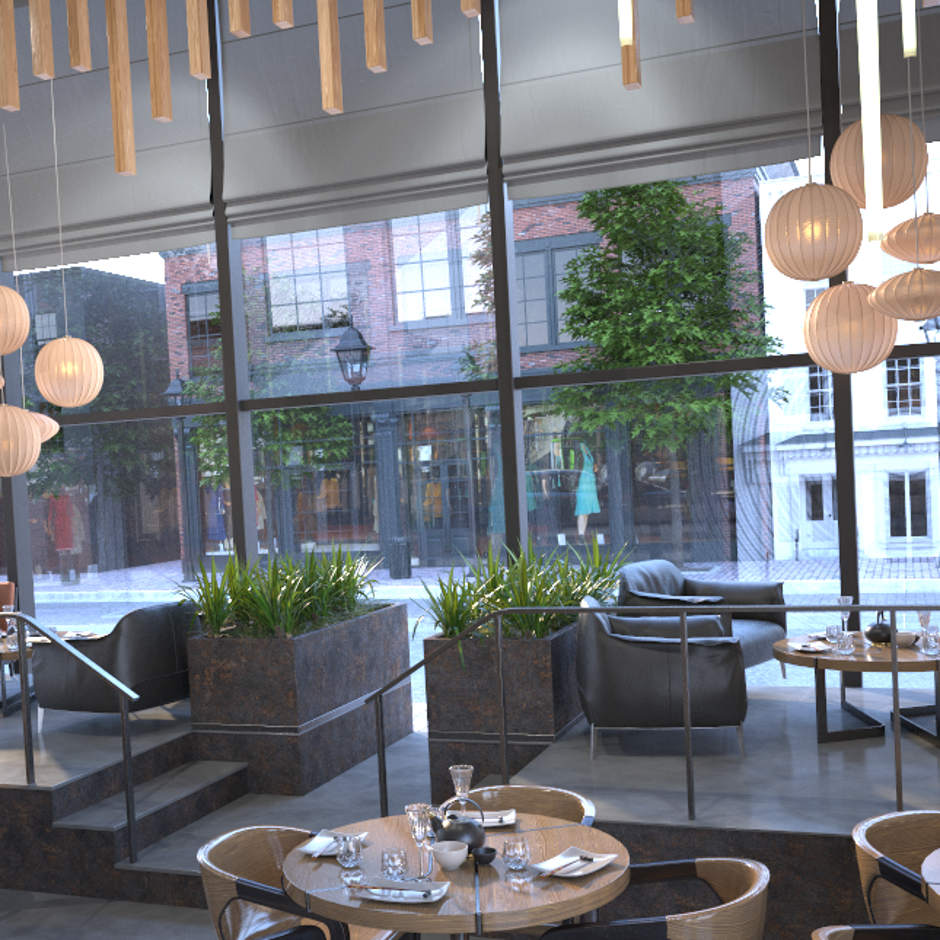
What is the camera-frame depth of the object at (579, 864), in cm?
392.6
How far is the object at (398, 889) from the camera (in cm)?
378.2
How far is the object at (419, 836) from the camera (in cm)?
389.8
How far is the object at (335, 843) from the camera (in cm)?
427.6
